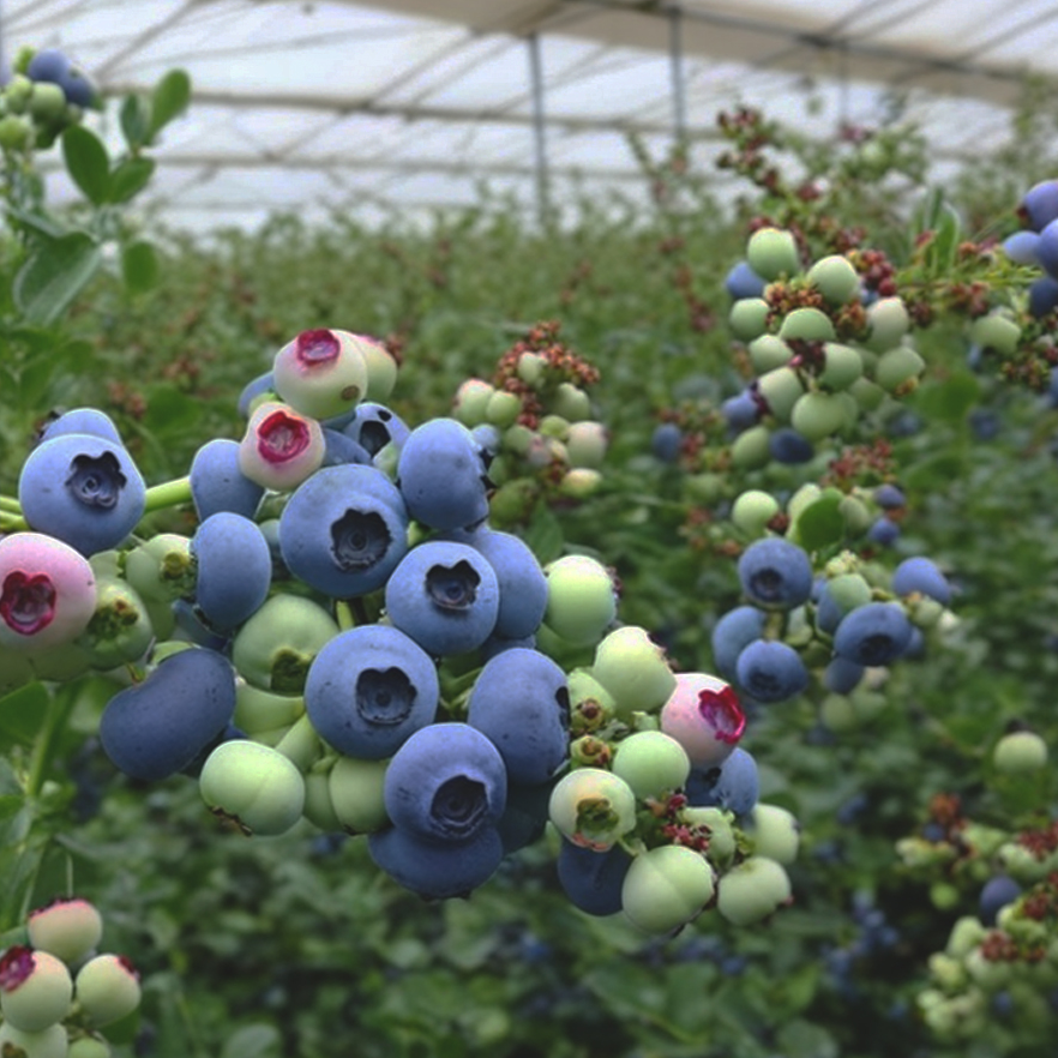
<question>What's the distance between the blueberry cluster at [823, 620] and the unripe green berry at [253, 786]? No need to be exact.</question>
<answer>Approx. 146 millimeters</answer>
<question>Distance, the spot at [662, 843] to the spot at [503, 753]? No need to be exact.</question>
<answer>Approx. 26 millimeters</answer>
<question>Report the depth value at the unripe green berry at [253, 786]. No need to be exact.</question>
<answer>Approx. 282 millimeters</answer>
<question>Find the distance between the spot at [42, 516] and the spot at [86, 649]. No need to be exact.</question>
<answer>Approx. 19 millimeters</answer>
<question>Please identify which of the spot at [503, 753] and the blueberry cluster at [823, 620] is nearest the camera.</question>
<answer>The spot at [503, 753]</answer>
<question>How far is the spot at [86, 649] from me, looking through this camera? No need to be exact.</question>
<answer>Approx. 285 millimeters</answer>
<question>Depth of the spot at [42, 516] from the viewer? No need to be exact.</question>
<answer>Approx. 280 millimeters</answer>
